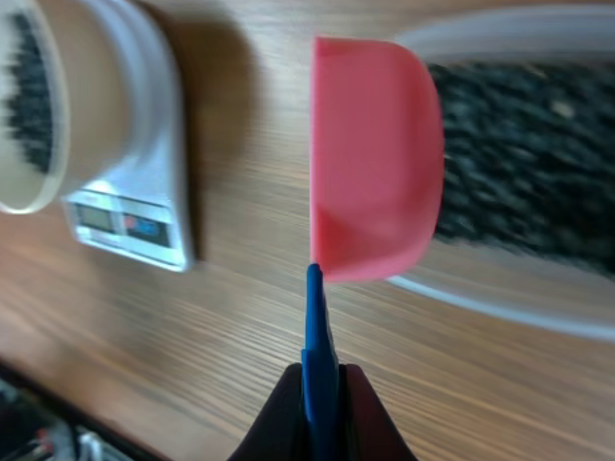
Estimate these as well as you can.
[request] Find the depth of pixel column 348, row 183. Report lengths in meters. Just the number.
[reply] 0.120
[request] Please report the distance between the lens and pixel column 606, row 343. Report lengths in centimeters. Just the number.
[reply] 22.8
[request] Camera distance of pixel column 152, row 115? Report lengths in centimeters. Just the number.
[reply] 32.6
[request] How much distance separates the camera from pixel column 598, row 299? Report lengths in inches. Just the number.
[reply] 7.9
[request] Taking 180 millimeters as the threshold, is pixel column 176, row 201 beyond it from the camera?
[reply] Yes.
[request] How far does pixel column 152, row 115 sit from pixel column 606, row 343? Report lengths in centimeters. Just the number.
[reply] 33.0
